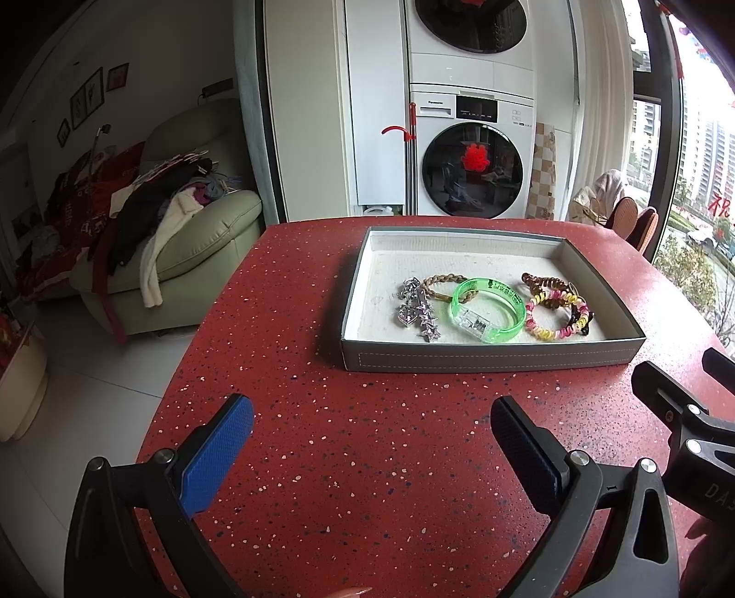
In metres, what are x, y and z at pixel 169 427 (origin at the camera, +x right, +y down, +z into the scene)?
(-0.173, 0.097, 0.184)

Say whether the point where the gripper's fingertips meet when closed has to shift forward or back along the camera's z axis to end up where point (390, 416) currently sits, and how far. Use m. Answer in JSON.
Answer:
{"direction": "forward", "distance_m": 0.063}

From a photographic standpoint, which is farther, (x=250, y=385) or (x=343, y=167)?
(x=343, y=167)

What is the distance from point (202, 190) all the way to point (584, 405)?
1.22 meters

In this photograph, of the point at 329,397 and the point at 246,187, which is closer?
the point at 329,397

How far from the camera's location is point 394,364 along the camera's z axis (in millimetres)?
214

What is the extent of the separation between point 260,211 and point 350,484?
3.676ft

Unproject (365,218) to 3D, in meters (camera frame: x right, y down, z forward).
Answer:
(-0.008, -0.170, 0.483)

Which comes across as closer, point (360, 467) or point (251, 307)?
point (360, 467)

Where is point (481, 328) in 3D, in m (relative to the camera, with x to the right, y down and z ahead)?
(0.096, 0.012, 0.231)

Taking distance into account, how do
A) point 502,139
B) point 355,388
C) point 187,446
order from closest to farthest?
point 187,446
point 355,388
point 502,139

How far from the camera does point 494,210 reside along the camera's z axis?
48.92 inches

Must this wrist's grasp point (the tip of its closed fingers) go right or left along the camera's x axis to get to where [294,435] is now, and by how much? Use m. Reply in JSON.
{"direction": "left", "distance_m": 0.054}

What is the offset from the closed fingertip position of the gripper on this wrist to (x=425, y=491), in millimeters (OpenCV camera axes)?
(34, 74, 17)

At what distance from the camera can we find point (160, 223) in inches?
29.93

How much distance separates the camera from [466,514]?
13.2 centimetres

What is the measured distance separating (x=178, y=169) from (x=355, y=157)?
80.2 centimetres

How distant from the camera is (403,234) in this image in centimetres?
36.3

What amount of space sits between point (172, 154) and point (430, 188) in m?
1.38

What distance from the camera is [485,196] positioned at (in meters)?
1.20

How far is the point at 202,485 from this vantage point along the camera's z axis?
62mm

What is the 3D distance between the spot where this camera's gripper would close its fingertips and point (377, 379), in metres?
0.09

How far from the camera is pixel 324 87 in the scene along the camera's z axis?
2.411 ft

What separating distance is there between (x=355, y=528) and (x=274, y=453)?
7.7cm

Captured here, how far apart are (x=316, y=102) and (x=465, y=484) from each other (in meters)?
1.08

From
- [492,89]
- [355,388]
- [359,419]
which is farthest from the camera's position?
[492,89]

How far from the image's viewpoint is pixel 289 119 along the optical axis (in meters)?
0.81
